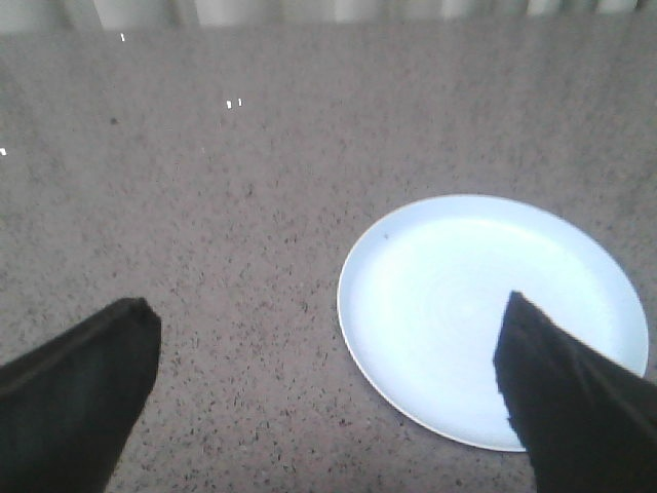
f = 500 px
How far back from the lens is the point at <441, 179>? (Unit: m) Roughly is fine.
roughly 0.42 m
how far the point at <441, 179> from the point at <566, 71>
(Unit: m) Roughly is fine.
roughly 0.21 m
Give me the range from the camera to the point at <566, 71>. (Unit: m) Roughly is fine.
roughly 0.52 m
Quick one: depth of the point at <87, 168>? (Unit: m) Roughly is fine.
roughly 0.45 m
With the point at <282, 127> as zero, what's the depth of the point at <466, 46>? (Unit: m) Roughly is fine.
roughly 0.08 m
Between the point at <112, 37> and the point at <556, 216>, which is at greater depth?
the point at <112, 37>
Straight-line distance, the point at <87, 168> to the point at <112, 37>? (Unit: m) Roughly is fine.
roughly 0.26 m
